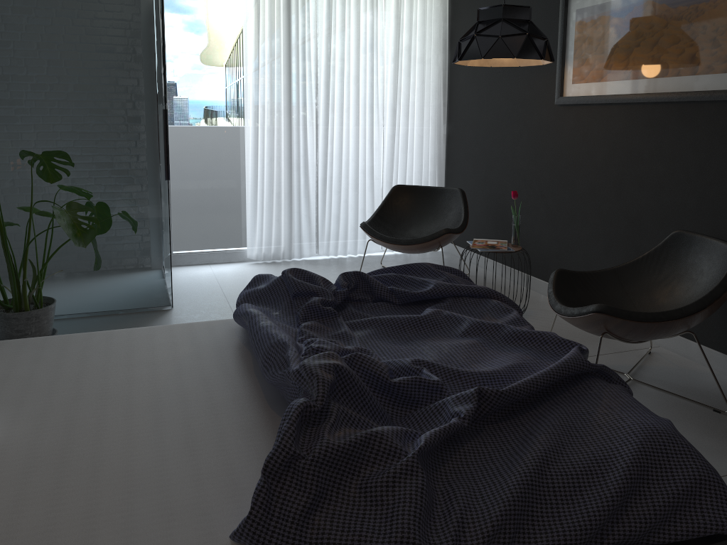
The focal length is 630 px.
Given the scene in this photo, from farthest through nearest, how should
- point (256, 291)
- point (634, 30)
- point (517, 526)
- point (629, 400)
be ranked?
1. point (634, 30)
2. point (256, 291)
3. point (629, 400)
4. point (517, 526)

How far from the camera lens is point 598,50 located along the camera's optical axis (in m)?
3.73

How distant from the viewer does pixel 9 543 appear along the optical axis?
48.2 inches

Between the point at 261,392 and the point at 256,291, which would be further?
the point at 256,291

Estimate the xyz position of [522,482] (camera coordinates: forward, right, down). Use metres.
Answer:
(1.34, 0.33, 0.43)

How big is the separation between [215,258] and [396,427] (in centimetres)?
415

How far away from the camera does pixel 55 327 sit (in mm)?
3703

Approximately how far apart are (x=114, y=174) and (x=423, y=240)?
208 cm

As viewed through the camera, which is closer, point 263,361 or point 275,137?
point 263,361

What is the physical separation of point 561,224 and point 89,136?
3.06m

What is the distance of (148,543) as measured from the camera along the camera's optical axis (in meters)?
1.23

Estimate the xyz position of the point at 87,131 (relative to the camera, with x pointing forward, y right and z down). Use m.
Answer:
(3.66, -1.64, -0.83)

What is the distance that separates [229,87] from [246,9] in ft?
2.08

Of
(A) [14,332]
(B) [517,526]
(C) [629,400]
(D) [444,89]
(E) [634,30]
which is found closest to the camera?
(B) [517,526]

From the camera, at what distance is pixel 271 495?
125 cm

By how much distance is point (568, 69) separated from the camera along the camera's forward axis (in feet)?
13.1

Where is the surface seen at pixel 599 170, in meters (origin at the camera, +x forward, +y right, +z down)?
(3.84, 1.46, -0.63)

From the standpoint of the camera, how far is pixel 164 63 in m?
3.71

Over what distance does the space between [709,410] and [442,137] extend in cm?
351

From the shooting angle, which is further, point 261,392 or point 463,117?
point 463,117

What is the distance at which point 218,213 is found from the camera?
5278mm

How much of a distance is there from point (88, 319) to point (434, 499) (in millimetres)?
3131

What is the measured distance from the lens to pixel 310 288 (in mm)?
2257
